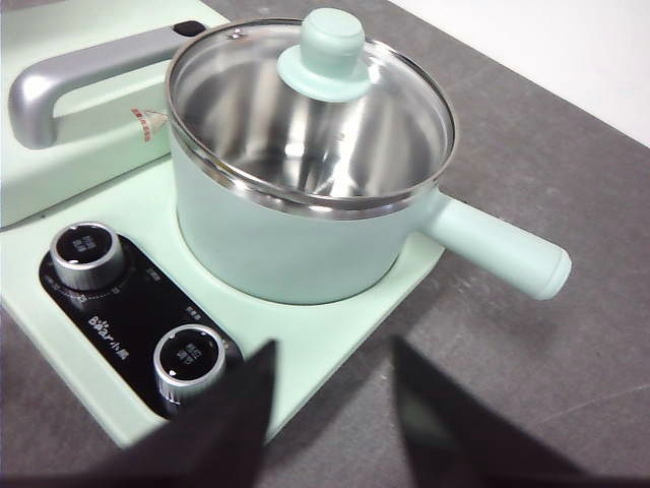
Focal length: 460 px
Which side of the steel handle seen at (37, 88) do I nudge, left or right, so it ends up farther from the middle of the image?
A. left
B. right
B. right
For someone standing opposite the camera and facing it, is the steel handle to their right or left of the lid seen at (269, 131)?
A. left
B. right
B. right
